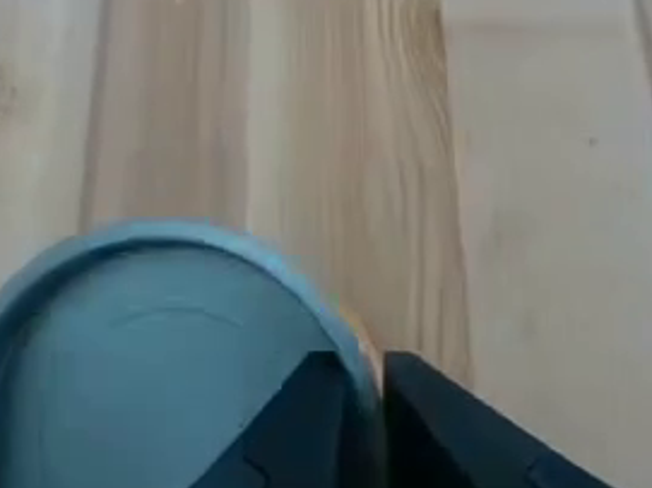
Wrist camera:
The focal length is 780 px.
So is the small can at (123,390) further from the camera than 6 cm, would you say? Yes.
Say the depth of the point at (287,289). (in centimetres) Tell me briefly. Looks like 11.3 cm.
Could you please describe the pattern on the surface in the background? It has a wood-grain pattern with streaks running along pale and light brown planks.
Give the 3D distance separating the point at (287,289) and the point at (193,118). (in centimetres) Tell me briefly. Just about 7.1 cm.
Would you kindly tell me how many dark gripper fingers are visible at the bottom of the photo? There are two dark gripper fingers visible.
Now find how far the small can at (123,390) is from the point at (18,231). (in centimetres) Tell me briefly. approx 6.3 cm
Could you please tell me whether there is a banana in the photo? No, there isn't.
